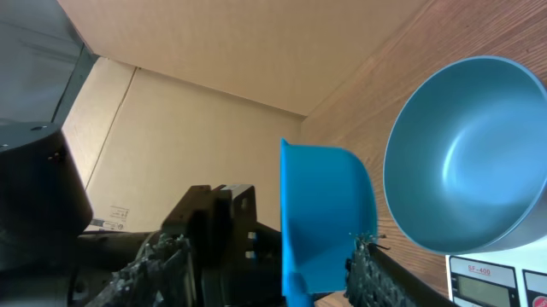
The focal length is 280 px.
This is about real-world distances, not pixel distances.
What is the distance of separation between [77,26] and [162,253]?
912 mm

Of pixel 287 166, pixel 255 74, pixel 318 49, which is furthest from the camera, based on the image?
pixel 255 74

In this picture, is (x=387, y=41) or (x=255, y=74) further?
(x=255, y=74)

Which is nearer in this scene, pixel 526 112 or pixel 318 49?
pixel 526 112

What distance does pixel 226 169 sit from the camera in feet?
3.059

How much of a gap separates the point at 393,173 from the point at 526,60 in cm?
17.6

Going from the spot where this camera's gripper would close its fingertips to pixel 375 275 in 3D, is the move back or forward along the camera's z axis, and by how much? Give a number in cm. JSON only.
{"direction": "back", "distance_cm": 2.0}

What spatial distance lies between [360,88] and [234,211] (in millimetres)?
544

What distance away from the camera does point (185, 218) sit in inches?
5.46

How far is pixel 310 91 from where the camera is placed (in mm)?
815

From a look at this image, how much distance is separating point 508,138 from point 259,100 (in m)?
0.748

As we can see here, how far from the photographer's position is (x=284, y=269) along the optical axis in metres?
0.131

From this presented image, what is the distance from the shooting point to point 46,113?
237.4 centimetres

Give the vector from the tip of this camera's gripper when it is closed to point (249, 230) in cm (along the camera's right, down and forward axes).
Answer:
(-1.4, 1.6, 8.5)

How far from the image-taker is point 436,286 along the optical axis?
1.071 feet

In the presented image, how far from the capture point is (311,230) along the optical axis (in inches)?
4.94

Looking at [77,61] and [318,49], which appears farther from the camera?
[77,61]

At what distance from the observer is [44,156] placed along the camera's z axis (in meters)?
0.132

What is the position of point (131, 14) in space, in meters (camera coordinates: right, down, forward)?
(-0.335, -0.332, 0.658)

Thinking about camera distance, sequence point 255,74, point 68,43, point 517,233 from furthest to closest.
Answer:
point 68,43 > point 255,74 > point 517,233

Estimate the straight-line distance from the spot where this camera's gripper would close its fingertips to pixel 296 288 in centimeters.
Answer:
5.1

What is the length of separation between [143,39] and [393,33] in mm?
623

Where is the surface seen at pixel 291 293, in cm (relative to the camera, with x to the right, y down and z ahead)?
(1.0, 6.9, 13.5)

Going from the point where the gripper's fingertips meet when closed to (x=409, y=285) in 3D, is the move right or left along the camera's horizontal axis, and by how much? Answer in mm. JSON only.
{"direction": "right", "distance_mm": 32}

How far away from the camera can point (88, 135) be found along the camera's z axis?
85.0 cm

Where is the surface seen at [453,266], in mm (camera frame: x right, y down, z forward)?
(193, 121, 291)

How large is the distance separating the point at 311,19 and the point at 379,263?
0.574m
